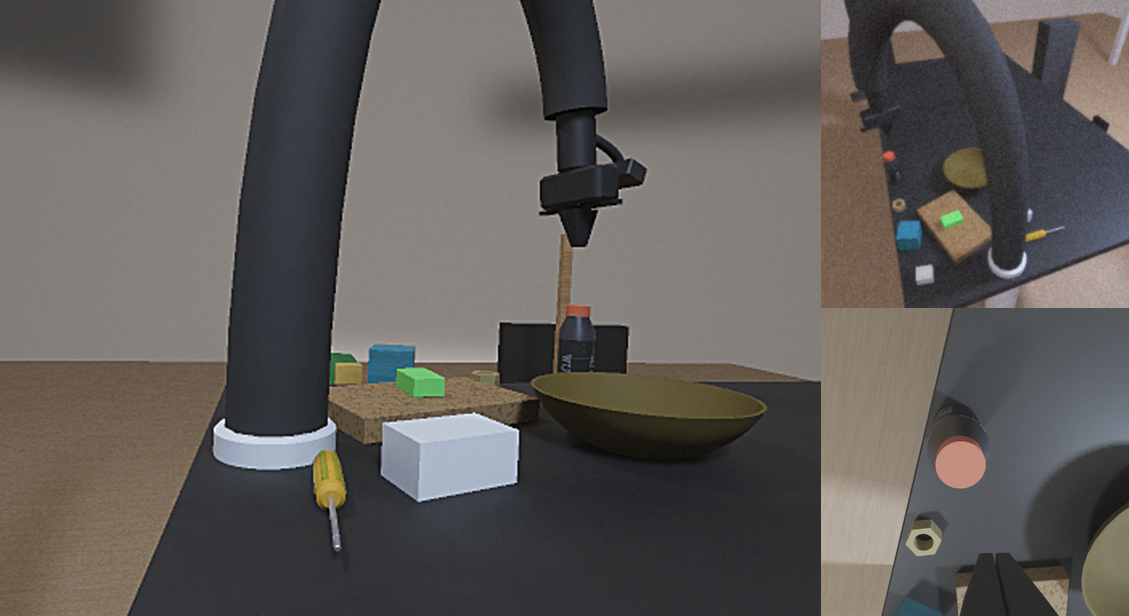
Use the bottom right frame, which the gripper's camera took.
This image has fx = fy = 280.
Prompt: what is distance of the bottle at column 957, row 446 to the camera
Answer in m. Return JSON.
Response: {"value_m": 0.165}

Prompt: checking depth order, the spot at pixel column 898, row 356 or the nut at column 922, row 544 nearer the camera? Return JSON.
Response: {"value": "nut at column 922, row 544"}

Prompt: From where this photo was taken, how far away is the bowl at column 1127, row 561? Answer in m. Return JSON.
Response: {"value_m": 0.334}

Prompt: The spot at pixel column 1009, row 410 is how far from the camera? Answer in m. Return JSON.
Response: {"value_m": 0.266}

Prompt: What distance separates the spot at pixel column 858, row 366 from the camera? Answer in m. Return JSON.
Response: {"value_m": 0.857}

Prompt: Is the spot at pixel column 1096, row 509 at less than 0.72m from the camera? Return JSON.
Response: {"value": true}

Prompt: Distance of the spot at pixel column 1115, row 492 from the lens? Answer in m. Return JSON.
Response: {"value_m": 0.306}

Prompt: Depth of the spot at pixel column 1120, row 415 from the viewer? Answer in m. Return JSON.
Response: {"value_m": 0.278}

